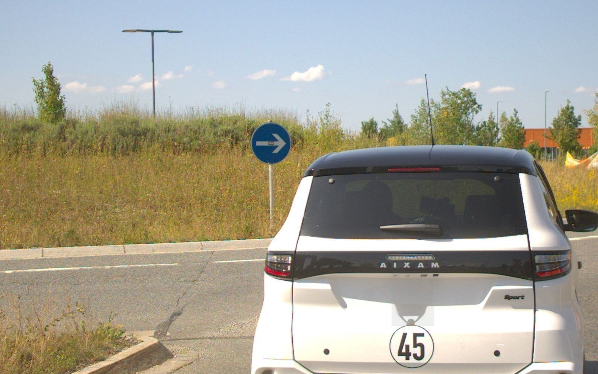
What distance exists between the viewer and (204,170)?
21.7 meters

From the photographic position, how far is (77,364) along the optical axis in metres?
7.78

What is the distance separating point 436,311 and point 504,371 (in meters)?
0.39

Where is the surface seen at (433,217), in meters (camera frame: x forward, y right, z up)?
(5.46, 0.58, -0.13)

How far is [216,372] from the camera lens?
815cm

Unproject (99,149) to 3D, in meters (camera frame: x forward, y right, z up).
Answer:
(22.01, -3.45, 0.64)

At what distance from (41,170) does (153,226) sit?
4487 mm

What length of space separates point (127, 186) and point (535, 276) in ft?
51.7

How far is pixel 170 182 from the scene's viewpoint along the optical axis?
20.1 meters

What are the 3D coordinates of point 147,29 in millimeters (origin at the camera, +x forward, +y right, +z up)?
(54231, -6429, 6626)

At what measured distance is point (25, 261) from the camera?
50.7ft

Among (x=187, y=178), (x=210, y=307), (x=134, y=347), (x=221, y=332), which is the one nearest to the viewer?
(x=134, y=347)

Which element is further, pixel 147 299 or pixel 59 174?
pixel 59 174

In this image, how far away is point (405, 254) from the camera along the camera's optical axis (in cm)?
542

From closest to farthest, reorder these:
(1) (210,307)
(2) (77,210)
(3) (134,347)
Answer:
1. (3) (134,347)
2. (1) (210,307)
3. (2) (77,210)

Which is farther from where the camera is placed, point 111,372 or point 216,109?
point 216,109

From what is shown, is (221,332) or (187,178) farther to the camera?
(187,178)

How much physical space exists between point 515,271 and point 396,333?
572mm

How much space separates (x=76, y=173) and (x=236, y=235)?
15.9 ft

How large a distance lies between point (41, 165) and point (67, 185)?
51.0 inches

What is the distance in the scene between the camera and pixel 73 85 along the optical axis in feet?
87.8

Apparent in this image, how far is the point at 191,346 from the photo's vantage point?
30.2 ft

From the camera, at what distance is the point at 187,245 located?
53.4 feet
